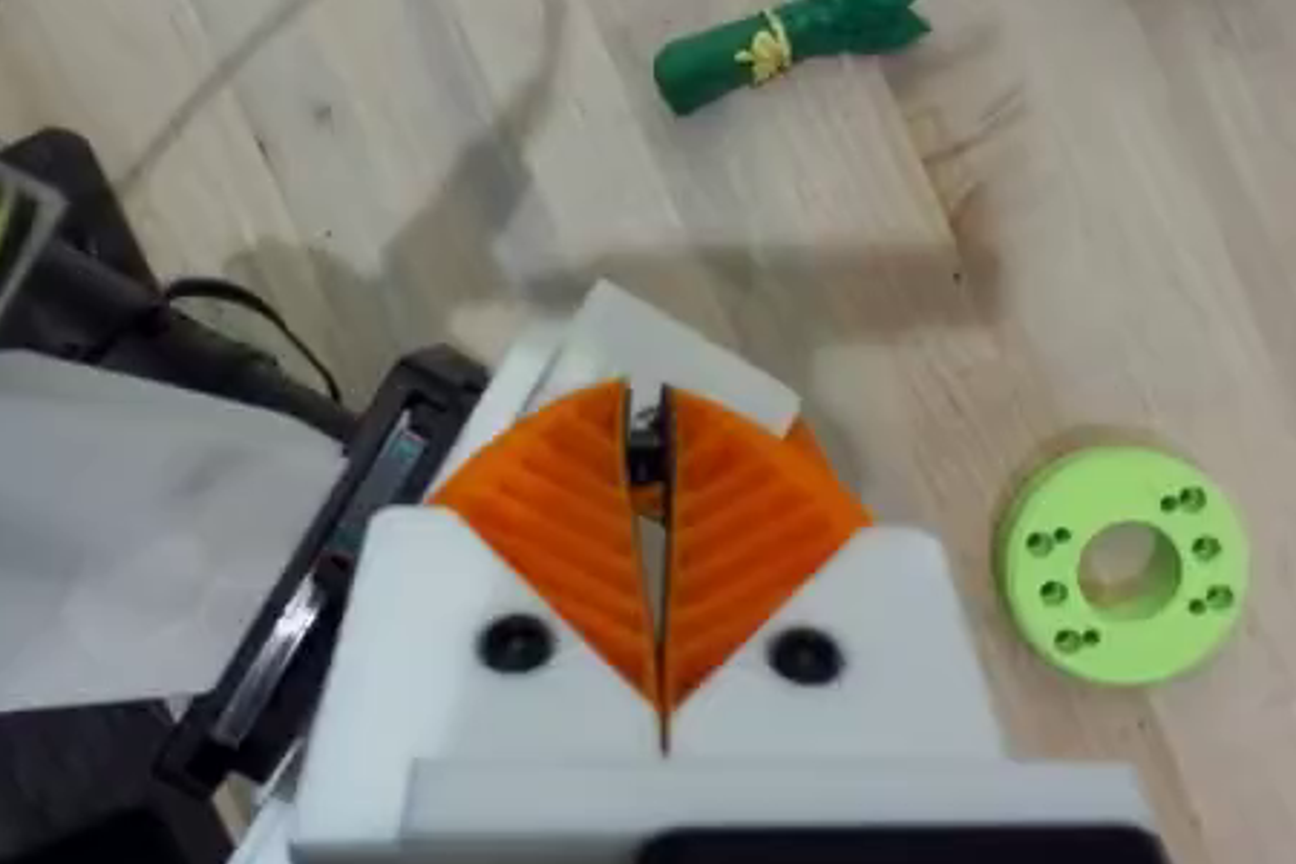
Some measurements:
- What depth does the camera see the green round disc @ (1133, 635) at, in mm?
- About 387 mm.
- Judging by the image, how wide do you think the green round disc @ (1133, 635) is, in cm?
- About 8.9 cm.
